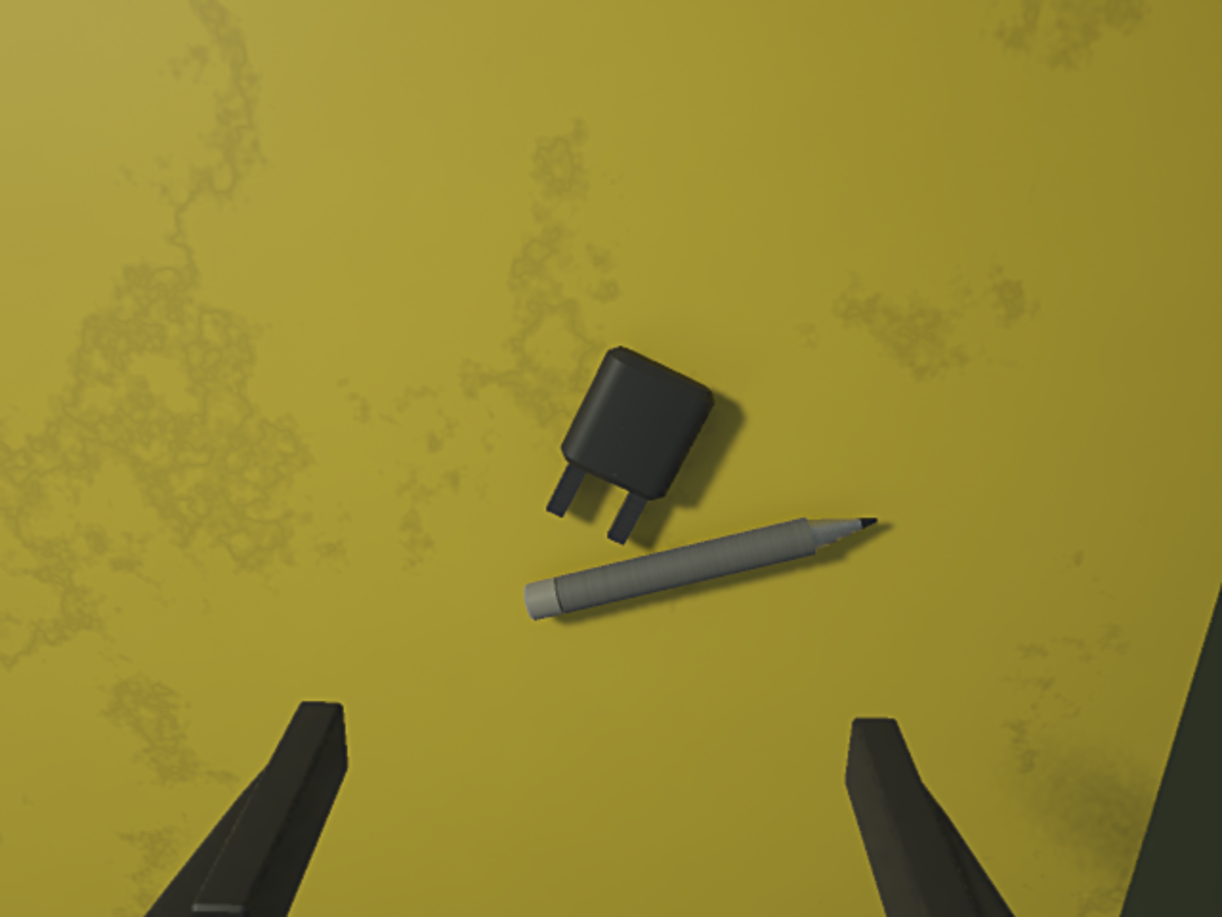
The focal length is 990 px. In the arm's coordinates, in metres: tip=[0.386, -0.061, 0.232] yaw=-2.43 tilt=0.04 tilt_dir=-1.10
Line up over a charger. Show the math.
Charger: at (631, 434)
Where the gripper would land: (607, 437)
Gap right in the image ≈ 0.007 m
Gap up in the image ≈ 0.001 m
Image right, in the arm's axes = (cos(yaw), sin(yaw)) = (cos(-2.43), sin(-2.43)) = (-0.757, -0.653)
Image up, in the arm's axes = (-sin(yaw), cos(yaw)) = (0.653, -0.757)
Move = gap right × image right + gap up × image up = 0.007 × (-0.757, -0.653) + 0.001 × (0.653, -0.757) = (-0.005, -0.005) m
Target = tip + move = (0.386, -0.061) + (-0.005, -0.005) = (0.381, -0.066) m
Length of the move = √((-0.005)² + (-0.005)²) = 0.007 m
Already lined up (within 0.02 m)? 0.007 < 0.02, so yes
